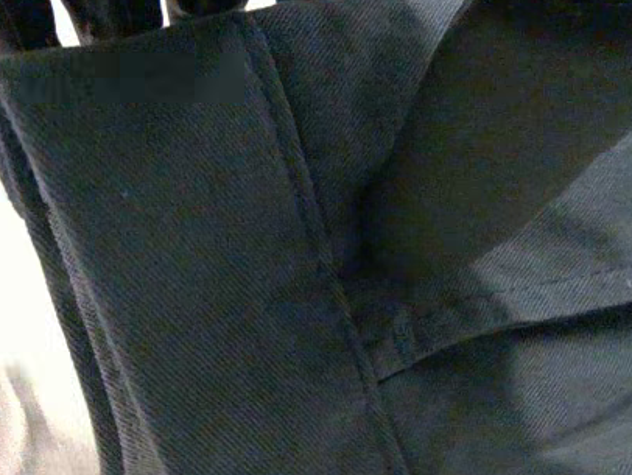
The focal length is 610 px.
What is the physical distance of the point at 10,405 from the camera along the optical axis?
354 mm

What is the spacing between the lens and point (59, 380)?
376 mm

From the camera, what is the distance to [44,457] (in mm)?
351

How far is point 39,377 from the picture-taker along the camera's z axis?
0.373 metres

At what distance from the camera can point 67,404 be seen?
366mm
